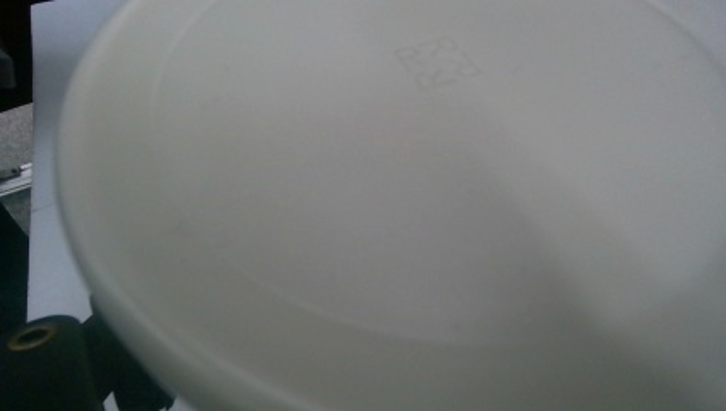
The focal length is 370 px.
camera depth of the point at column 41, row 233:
21 centimetres
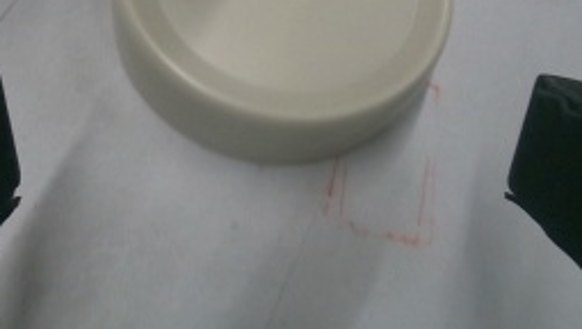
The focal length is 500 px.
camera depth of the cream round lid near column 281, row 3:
11 centimetres
